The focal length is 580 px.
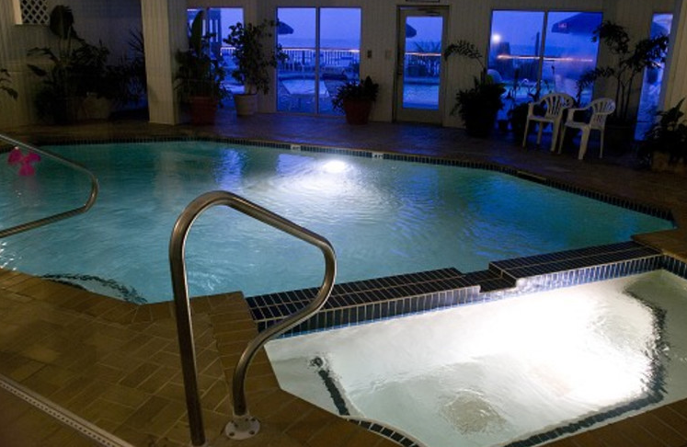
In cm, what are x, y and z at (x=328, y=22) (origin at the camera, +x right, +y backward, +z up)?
(-30, -1156, 404)

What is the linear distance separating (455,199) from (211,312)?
4.15 meters

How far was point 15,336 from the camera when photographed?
279cm

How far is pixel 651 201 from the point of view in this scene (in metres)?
5.88

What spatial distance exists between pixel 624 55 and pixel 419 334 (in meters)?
7.97

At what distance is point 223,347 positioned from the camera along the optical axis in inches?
109

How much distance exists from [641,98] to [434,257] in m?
7.29

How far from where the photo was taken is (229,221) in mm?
5667

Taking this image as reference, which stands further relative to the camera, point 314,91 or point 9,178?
point 314,91

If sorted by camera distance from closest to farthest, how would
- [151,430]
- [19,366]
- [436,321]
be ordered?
[151,430] → [19,366] → [436,321]

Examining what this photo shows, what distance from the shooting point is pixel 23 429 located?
2102 mm

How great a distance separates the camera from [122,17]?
38.3ft

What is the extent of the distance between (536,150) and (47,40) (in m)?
8.43

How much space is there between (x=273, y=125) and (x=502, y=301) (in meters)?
7.38

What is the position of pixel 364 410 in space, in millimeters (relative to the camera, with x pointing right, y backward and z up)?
(106, -2894, -940)

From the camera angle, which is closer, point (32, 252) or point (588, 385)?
point (588, 385)

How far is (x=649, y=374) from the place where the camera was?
3.23 meters

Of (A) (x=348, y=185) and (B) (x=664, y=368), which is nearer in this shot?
(B) (x=664, y=368)

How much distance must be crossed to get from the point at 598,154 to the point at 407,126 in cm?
376

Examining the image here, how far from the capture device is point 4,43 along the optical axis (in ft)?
30.3

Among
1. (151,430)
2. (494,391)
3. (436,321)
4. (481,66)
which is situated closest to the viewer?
(151,430)

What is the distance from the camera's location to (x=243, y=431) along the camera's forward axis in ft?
6.95

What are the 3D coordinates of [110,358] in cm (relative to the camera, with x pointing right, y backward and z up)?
(-105, -261, -61)
